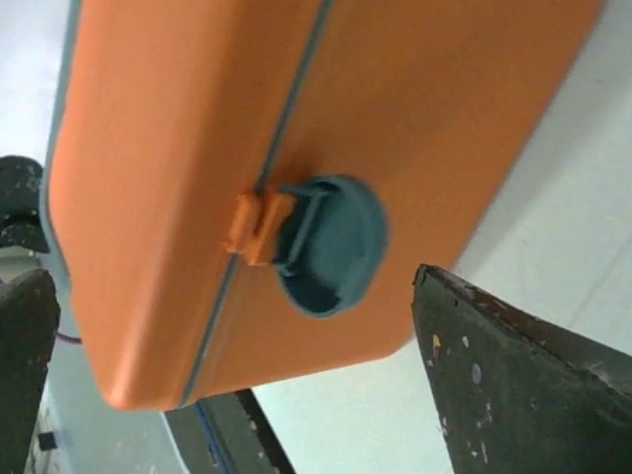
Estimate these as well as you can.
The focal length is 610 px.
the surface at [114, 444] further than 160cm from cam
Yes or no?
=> No
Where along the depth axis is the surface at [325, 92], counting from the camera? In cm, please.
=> That's 18.4cm.
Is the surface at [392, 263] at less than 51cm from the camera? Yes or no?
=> Yes
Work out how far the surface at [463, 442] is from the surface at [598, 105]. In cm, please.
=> It's about 16.5cm.
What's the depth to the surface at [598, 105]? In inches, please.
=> I'd estimate 9.4in.
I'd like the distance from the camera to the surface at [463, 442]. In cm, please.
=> 12.4cm or so.
